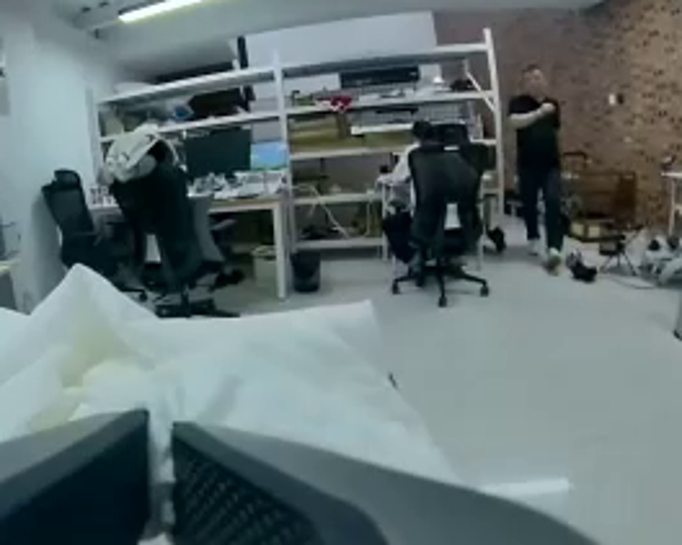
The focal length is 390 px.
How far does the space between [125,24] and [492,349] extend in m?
4.510

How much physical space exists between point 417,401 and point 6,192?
2.673 meters

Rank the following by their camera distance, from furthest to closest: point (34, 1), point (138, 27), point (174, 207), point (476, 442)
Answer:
point (138, 27), point (34, 1), point (174, 207), point (476, 442)

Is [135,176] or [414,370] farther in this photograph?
[414,370]

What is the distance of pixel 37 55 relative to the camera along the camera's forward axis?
222.4 cm

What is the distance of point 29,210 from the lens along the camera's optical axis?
2064 mm

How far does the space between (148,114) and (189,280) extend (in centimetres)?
290.6

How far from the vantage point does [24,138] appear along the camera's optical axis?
196.3 centimetres

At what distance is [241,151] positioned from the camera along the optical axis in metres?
3.061

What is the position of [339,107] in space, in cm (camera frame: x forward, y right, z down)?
(338.2, 5.6, -144.1)

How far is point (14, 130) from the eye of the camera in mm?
1851

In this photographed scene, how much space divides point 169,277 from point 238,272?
4.429 ft

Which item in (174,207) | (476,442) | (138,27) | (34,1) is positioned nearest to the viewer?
(476,442)

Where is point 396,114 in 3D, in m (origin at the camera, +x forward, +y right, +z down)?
(3.711, 0.587, -1.455)

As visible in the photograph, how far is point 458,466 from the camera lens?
1402mm

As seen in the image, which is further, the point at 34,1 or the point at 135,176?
the point at 34,1

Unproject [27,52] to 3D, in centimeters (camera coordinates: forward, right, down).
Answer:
(189.9, -214.4, -166.1)

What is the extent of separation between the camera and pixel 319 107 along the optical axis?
3378mm

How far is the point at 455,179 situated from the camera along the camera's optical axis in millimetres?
2580

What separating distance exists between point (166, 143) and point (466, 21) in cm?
526.4

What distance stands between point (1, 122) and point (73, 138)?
1210 mm

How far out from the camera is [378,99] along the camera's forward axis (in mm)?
3468

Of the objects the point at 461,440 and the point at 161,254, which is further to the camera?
the point at 161,254
